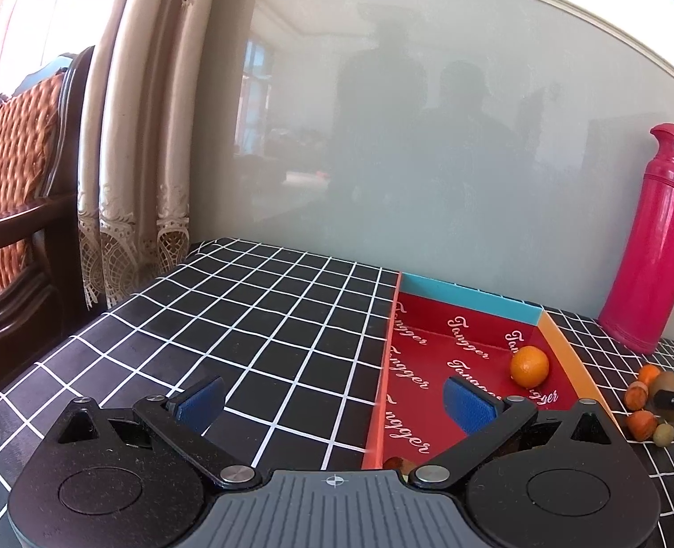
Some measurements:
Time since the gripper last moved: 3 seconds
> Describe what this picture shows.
A black gripper reaches over a table with a black-and-white grid covering, where an open red box with an orange fruit in it sits near a tall pink flask and some other small round items.
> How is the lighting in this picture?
The scene is lit brightly enough to see clearly, with very bright areas at the upper left and upper right corners.
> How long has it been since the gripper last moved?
It has been 3 seconds since the gripper last moved.
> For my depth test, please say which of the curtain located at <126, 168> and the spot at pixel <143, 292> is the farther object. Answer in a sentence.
Between the curtain located at <126, 168> and the spot at pixel <143, 292>, the object deeper in the scene is the curtain located at <126, 168>.
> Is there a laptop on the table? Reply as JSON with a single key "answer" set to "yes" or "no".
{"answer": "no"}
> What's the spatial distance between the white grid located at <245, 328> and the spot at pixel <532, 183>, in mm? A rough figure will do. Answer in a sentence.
The vector from the white grid located at <245, 328> to the spot at pixel <532, 183> has a length of 466 mm.
